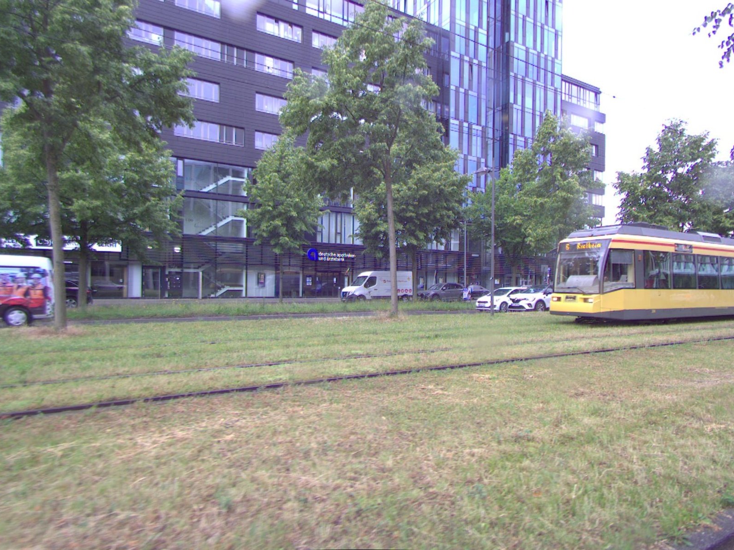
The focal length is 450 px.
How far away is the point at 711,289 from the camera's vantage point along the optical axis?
58.2 ft

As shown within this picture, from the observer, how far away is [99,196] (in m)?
18.3

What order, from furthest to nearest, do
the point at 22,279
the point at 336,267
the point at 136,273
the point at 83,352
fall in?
the point at 336,267 > the point at 136,273 > the point at 22,279 > the point at 83,352

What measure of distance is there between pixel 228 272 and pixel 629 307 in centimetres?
3368

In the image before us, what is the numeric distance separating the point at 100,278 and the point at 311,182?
23.8 meters

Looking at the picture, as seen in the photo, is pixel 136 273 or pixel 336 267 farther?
pixel 336 267

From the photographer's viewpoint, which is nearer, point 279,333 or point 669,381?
point 669,381

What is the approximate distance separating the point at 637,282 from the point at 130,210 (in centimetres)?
2103

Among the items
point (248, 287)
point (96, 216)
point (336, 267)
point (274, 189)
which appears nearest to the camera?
point (96, 216)

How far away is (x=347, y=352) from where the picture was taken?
26.8ft

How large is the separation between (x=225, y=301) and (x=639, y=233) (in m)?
17.6

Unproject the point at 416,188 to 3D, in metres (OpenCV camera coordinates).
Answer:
(2.95, -4.98, 27.21)

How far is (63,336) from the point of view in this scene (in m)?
10.5

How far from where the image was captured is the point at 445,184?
91.9 ft

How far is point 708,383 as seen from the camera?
5639 mm

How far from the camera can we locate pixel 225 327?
1222 cm

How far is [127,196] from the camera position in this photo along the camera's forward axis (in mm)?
23714

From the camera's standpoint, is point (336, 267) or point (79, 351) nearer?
point (79, 351)

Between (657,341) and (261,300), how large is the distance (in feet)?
57.5

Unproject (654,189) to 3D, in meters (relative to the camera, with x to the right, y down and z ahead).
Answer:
(17.45, -5.00, 27.59)

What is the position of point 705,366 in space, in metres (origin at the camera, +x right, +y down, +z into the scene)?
(5.64, 1.47, 7.56)

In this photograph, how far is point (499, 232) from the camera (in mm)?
35160

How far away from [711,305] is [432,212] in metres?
16.8
